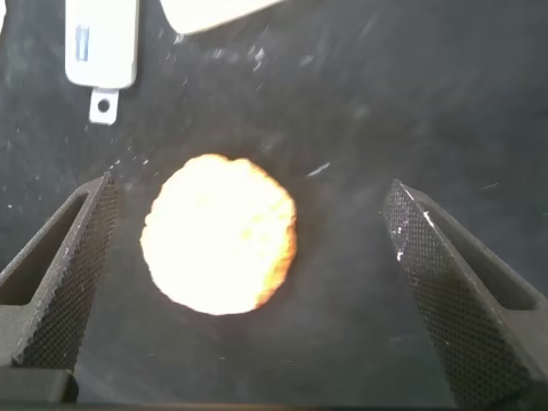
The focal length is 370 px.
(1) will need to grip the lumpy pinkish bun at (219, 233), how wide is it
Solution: 76 mm
